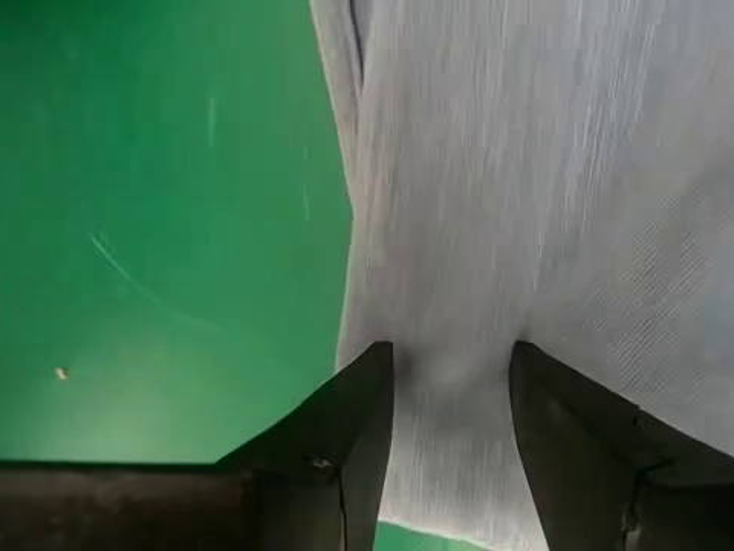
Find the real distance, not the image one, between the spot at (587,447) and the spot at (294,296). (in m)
Around 0.115 meters, point to point.
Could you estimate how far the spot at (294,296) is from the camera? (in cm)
That's 16.6 centimeters.
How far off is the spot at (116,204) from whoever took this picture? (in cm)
Approximately 18.8 centimeters.
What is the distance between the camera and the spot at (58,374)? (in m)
About 0.237 meters.
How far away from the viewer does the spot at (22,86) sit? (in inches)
About 7.5 inches.
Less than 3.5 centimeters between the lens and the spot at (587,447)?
no
